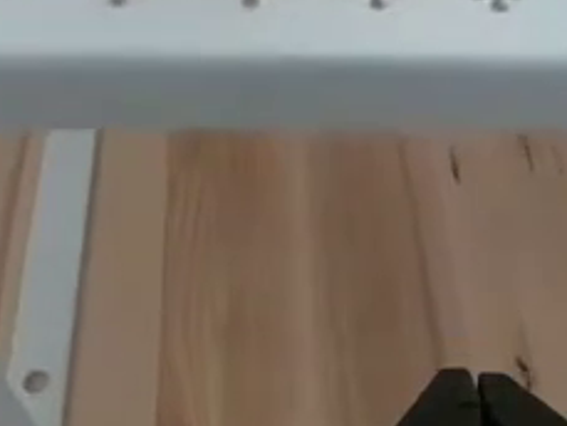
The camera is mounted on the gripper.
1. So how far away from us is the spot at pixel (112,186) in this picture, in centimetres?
25.6 cm
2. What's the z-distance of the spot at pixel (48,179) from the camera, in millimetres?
258 mm
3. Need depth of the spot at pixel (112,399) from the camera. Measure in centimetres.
21.5 cm
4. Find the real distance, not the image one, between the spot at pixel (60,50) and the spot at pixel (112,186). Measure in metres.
0.160 m
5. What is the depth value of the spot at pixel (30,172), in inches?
10.2 in
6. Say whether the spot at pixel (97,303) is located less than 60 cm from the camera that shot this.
yes
